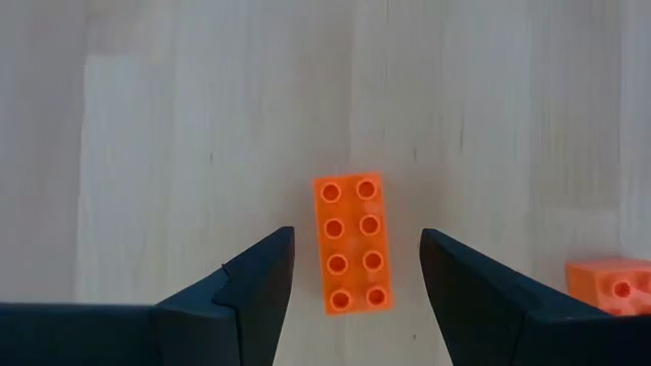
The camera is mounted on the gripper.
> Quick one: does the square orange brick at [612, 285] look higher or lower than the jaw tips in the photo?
lower
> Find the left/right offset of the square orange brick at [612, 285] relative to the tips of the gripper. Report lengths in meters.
right by 0.121 meters
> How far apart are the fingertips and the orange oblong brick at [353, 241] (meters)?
0.042 meters
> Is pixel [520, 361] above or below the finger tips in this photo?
below
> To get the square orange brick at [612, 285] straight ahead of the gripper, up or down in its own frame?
down
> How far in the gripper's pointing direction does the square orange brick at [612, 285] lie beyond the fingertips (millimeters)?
30 millimeters
